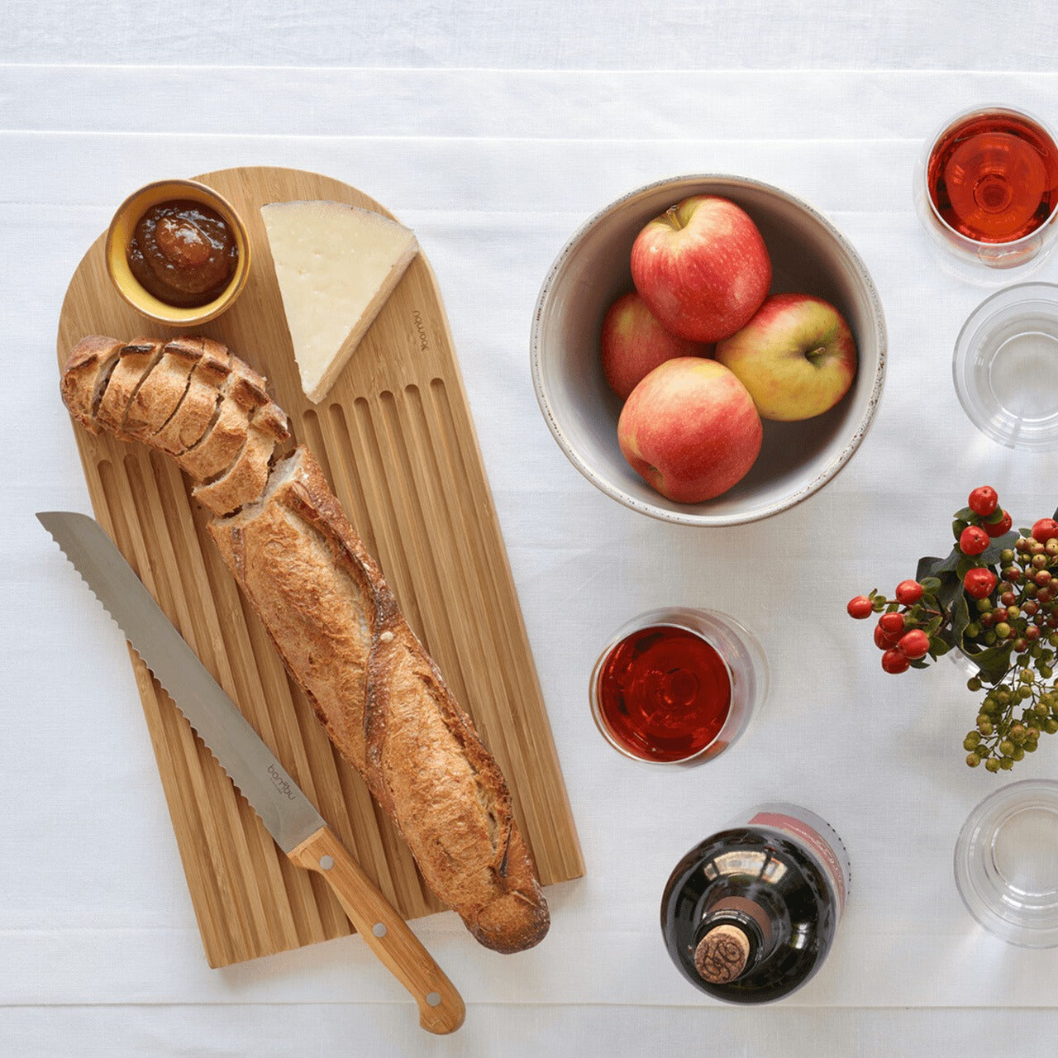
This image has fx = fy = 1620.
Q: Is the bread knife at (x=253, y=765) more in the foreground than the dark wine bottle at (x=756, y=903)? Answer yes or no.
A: no
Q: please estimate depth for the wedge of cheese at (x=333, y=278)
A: 80.9 cm
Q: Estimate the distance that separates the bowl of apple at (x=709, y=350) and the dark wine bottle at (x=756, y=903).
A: 25.2 cm
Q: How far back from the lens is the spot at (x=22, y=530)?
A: 85.3 cm
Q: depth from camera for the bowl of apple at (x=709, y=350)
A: 75.5 cm
